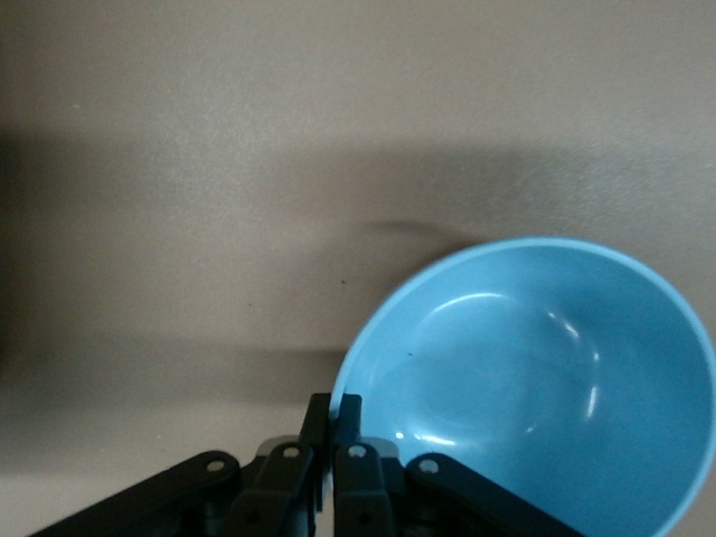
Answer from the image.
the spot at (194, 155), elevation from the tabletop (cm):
0.0
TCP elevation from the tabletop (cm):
2.6
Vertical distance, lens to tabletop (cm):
17.2
